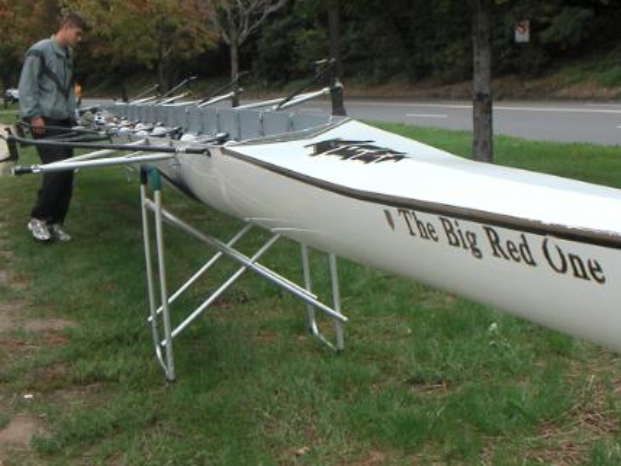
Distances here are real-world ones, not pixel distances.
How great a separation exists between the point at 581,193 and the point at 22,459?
217cm

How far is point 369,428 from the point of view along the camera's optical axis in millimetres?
3557

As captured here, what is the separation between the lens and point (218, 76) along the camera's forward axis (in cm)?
5830

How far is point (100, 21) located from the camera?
33.0 metres

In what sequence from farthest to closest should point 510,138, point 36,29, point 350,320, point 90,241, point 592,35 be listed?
point 36,29
point 592,35
point 510,138
point 90,241
point 350,320

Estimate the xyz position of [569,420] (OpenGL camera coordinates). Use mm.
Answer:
(979, -707, -3633)

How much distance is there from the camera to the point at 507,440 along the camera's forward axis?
344 centimetres

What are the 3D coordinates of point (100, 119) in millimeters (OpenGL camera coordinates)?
(-1877, 1012, -8316)

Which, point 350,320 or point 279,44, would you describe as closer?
point 350,320

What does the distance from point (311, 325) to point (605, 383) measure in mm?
1422

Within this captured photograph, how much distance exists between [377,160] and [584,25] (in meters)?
33.1

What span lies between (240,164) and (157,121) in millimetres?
4422

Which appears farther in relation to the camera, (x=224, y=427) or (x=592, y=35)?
(x=592, y=35)

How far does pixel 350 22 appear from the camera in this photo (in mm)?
46080

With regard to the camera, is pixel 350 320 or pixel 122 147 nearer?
pixel 122 147

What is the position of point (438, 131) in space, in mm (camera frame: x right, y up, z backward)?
(2414, 1912, -17692)

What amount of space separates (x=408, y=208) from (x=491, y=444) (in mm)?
1215

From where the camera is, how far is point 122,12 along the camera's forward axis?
102 feet

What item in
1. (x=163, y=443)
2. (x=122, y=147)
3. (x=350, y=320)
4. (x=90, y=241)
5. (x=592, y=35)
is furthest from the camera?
(x=592, y=35)

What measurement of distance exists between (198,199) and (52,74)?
3067 millimetres

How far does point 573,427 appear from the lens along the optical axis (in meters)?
3.57

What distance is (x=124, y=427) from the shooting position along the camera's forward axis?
363 centimetres

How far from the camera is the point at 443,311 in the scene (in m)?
5.00
